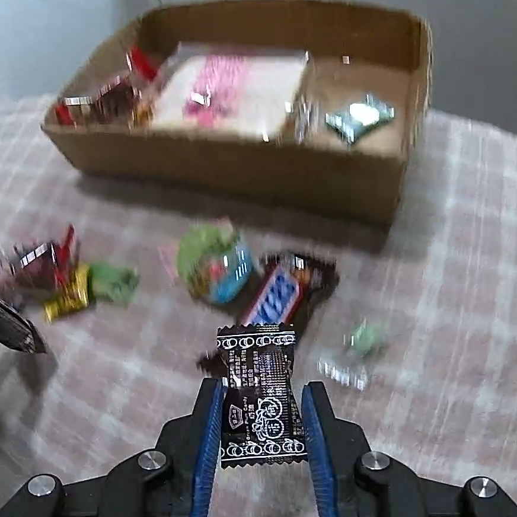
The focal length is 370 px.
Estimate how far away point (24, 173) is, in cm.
29.7
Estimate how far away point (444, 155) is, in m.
0.22
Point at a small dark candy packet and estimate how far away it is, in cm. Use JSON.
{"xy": [261, 414], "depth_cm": 11.7}
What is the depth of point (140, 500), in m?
0.06
